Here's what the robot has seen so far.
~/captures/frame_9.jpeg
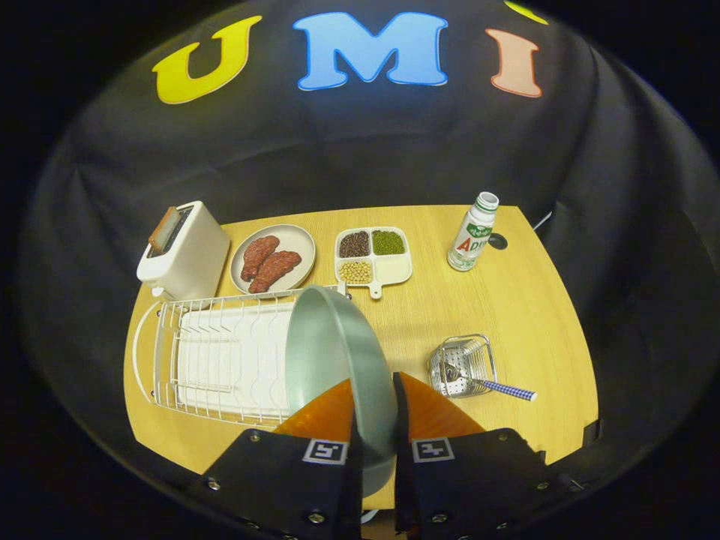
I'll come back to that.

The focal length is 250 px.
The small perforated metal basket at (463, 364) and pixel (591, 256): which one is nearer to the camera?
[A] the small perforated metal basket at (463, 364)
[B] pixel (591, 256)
[A] the small perforated metal basket at (463, 364)
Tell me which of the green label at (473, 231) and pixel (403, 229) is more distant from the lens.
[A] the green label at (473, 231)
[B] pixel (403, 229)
[B] pixel (403, 229)
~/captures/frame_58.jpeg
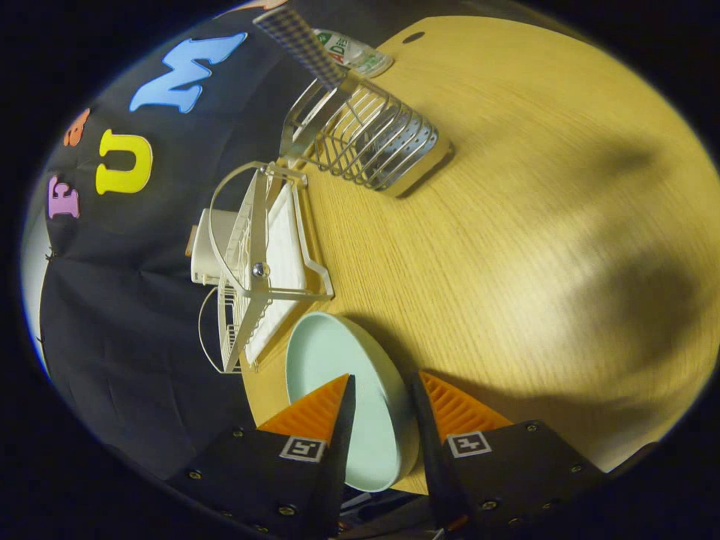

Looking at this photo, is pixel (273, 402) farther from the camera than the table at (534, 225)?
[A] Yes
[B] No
[A] Yes
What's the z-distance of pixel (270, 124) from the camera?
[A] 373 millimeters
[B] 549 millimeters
[B] 549 millimeters
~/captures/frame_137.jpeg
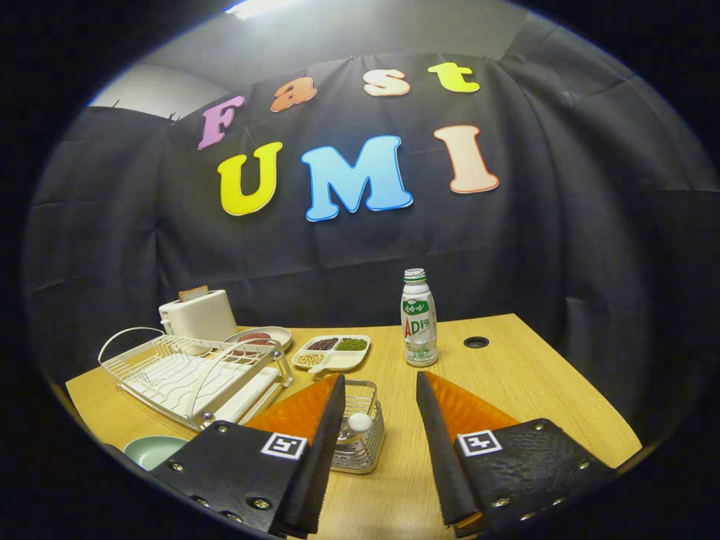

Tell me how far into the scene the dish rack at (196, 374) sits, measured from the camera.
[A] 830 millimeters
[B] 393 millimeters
[B] 393 millimeters
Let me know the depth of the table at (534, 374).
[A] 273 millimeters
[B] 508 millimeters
[A] 273 millimeters
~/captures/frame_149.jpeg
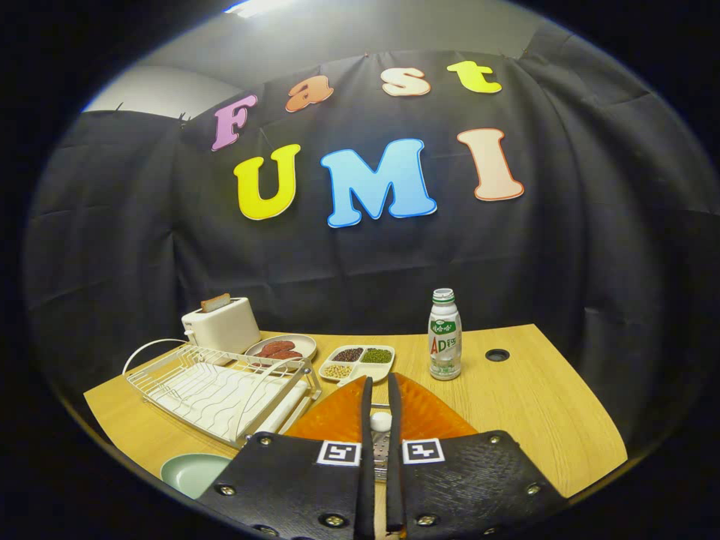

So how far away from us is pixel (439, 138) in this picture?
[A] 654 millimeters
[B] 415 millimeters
[A] 654 millimeters
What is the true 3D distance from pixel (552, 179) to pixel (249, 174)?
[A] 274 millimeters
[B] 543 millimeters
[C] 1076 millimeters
[C] 1076 millimeters
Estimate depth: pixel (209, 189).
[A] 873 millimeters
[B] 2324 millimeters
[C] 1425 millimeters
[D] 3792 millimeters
[A] 873 millimeters
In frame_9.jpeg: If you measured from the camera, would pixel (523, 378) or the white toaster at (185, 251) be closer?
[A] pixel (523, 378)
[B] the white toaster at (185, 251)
[A] pixel (523, 378)
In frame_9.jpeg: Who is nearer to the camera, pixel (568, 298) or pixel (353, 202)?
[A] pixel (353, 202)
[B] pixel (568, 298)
[B] pixel (568, 298)
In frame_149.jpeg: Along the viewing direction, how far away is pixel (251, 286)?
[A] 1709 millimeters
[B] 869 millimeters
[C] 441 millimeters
[B] 869 millimeters
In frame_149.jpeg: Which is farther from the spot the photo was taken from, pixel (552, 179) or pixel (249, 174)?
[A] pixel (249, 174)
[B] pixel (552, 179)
[A] pixel (249, 174)
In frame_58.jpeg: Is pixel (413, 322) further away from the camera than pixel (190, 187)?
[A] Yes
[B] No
[B] No
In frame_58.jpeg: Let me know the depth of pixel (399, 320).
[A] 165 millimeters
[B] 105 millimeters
[A] 165 millimeters
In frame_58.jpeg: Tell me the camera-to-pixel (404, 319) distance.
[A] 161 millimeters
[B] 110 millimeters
[A] 161 millimeters
